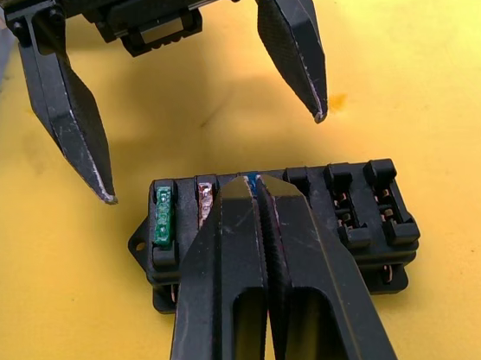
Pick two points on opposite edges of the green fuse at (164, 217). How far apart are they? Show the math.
Actual size: about 2.2 cm
Edges: (163, 246), (166, 186)
Apparent size = sqrt((166 - 163)^2 + (246 - 186)^2) = 60 px
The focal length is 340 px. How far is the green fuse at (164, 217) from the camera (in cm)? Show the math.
Depth = focal length * actual size / apparent size = 340 * 2.2 / 60 = 12.5 cm
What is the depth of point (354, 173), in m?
0.128
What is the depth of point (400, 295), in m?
0.127
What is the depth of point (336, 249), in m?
0.066
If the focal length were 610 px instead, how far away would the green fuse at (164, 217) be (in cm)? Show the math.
Depth = focal length * actual size / apparent size = 610 * 2.2 / 60 = 22.4 cm
